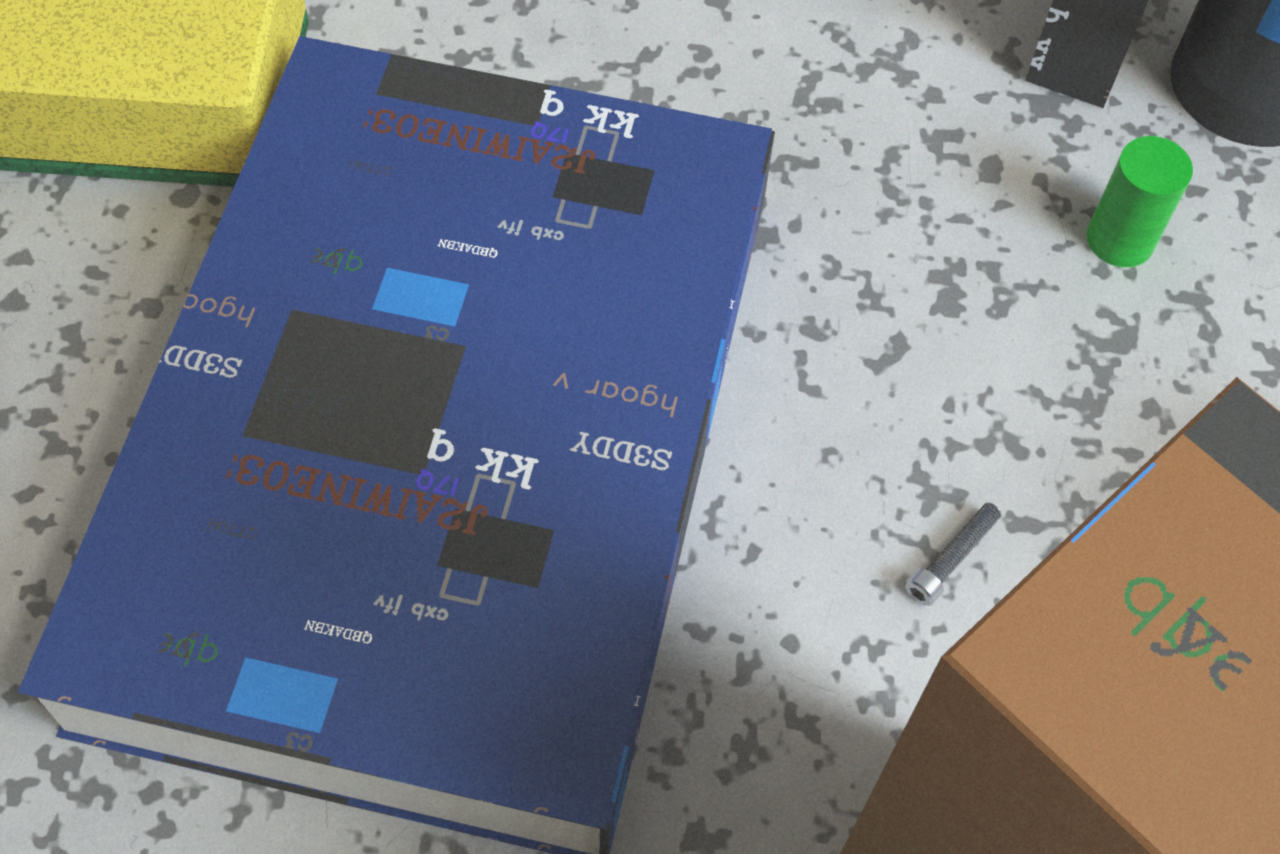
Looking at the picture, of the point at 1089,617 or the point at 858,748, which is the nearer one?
the point at 1089,617

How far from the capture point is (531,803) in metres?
0.385

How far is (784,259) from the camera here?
1.643 feet

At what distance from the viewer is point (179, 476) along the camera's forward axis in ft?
1.388

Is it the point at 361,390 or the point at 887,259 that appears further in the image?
the point at 887,259

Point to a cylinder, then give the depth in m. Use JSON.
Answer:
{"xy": [1139, 201], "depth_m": 0.476}

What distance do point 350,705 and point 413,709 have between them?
0.015 metres

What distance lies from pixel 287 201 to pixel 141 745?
0.498 ft

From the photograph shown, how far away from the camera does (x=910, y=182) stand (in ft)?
1.693

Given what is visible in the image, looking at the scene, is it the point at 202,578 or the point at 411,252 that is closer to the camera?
the point at 202,578

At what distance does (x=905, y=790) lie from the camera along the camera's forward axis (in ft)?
0.902

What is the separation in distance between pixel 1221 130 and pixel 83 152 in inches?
13.73

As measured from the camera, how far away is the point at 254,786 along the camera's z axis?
41.9 cm

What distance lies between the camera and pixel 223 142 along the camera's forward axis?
1.601 feet

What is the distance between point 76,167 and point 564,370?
17.4 cm

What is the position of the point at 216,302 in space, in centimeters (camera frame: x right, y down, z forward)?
(-11.3, -3.3, 44.8)

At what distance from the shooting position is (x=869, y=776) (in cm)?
42.5

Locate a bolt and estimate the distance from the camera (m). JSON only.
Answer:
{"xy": [951, 556], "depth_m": 0.447}

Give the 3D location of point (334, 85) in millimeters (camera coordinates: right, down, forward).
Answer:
(-88, -99, 485)
